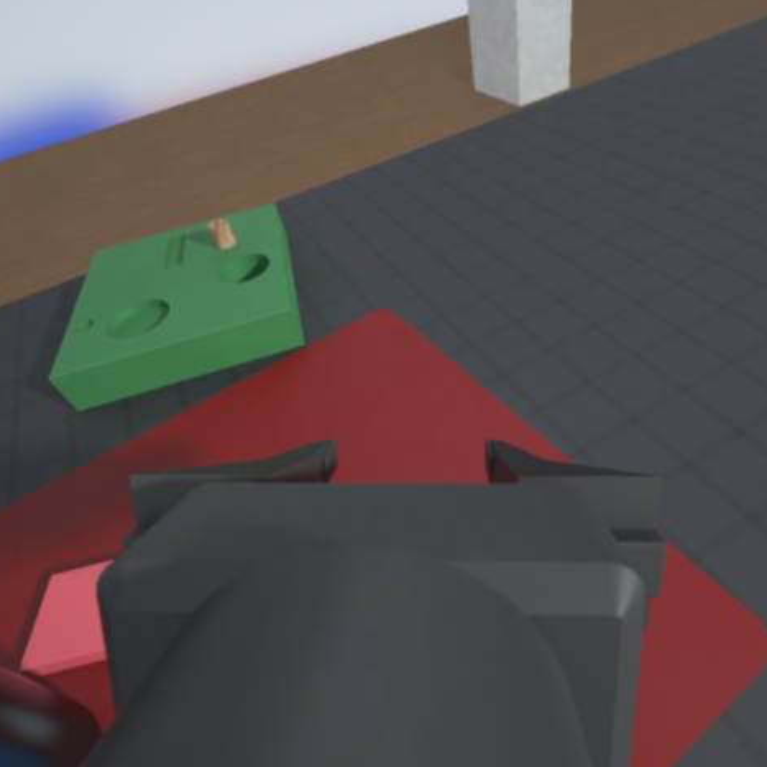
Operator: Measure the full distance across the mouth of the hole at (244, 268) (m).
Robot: 0.042 metres.
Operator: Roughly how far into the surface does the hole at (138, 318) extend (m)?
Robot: 0.008 metres.
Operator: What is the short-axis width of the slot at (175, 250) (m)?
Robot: 0.015 metres.
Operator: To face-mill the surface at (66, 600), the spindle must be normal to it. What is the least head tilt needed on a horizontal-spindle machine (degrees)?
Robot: 90 degrees.
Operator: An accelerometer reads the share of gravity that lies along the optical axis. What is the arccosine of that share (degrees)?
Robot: 47 degrees.
